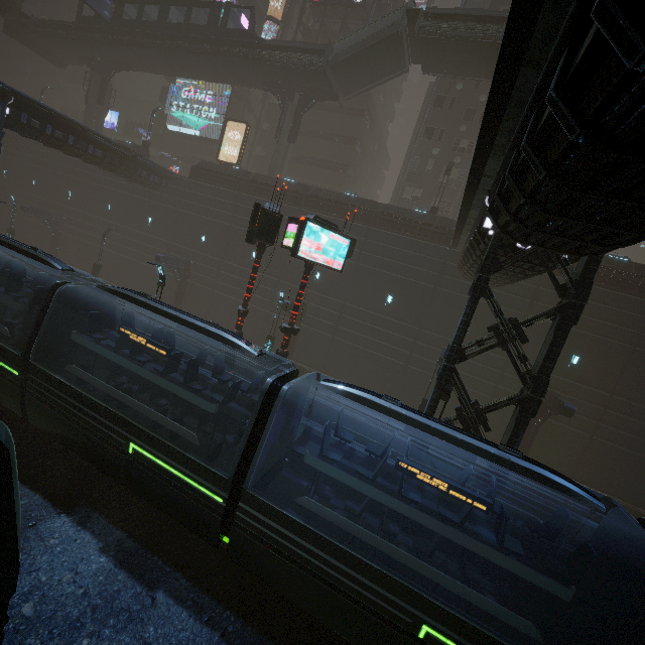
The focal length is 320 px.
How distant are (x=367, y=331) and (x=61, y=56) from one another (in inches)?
2060

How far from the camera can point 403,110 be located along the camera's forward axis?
75.8 metres

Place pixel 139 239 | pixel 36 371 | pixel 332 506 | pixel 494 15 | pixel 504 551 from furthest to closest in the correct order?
pixel 139 239 → pixel 494 15 → pixel 36 371 → pixel 332 506 → pixel 504 551

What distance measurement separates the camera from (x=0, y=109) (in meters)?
18.5

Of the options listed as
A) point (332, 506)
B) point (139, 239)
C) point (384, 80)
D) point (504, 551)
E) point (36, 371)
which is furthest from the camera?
point (139, 239)

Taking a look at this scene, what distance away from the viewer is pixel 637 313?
63.6 feet

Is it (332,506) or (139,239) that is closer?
(332,506)

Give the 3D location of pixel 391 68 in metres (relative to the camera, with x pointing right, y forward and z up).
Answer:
(5.90, 27.55, 21.74)

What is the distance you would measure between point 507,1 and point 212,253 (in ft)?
120

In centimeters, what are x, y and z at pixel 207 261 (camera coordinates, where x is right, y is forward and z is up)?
(-1044, 2919, 552)

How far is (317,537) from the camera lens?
23.9 ft

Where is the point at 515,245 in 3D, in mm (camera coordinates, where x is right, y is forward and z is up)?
(6410, 10711, 2561)

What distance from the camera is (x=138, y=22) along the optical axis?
31406 mm

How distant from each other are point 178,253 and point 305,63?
19427 mm

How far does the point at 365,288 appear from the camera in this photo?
81.2ft

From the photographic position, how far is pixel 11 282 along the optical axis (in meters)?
11.5

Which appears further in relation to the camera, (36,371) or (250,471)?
(36,371)

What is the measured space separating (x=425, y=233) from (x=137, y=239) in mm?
27147

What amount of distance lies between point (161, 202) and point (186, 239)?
4.56 meters

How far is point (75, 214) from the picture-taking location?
113 ft

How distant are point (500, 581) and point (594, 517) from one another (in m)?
13.2

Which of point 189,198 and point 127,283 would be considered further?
point 127,283

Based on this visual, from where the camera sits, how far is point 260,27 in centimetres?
4206
